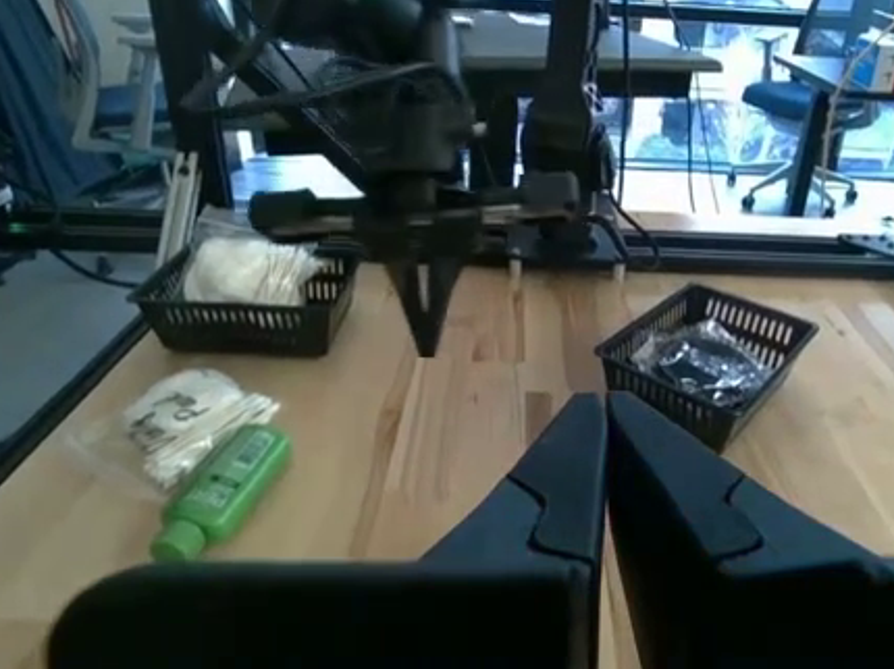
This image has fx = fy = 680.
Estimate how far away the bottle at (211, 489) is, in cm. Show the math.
Actual size ≈ 4.1 cm
Edges: (191, 474), (247, 518)
Size in the image = sqrt((247 - 191)^2 + (518 - 474)^2) = 71 px
Distance = focal length * actual size / size in the image = 680 * 4.1 / 71 = 39.3 cm
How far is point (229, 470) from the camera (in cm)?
38.8
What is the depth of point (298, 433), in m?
0.458
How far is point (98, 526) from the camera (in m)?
0.376
